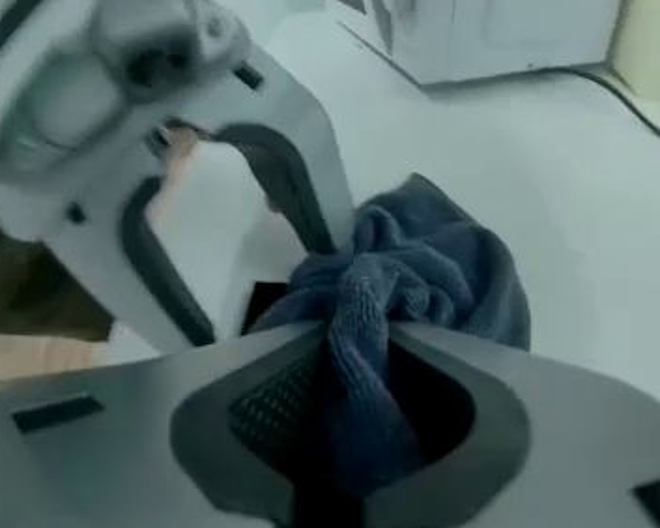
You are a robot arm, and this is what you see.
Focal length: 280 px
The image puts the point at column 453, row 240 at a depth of 13.5 cm.
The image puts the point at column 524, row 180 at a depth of 17.0 cm.
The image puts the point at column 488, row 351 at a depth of 7.9 cm.
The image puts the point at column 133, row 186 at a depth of 7.8 cm.
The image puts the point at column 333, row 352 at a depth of 9.6 cm.
